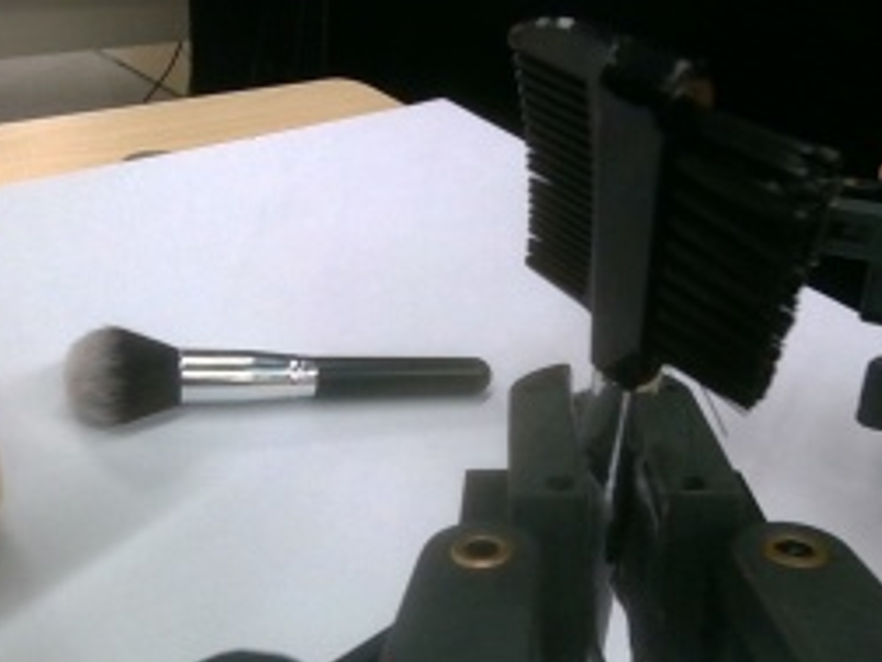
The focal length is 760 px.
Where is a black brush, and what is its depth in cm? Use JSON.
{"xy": [138, 376], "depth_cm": 27.0}
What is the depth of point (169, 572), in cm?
23.7
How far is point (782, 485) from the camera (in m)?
0.359
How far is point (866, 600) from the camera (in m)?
0.064
